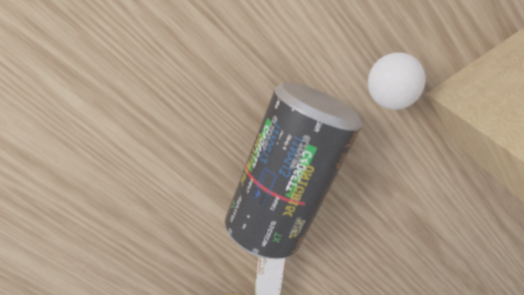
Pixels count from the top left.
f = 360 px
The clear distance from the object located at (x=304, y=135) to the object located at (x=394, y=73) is 16 millimeters.
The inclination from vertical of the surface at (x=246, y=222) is 52 degrees.
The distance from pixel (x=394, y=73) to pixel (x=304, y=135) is 76 millimeters.
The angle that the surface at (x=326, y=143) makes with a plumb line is 79 degrees.
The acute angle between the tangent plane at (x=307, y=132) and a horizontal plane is 14 degrees.
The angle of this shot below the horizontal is 66 degrees.
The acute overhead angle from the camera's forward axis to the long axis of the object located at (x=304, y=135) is 17 degrees.
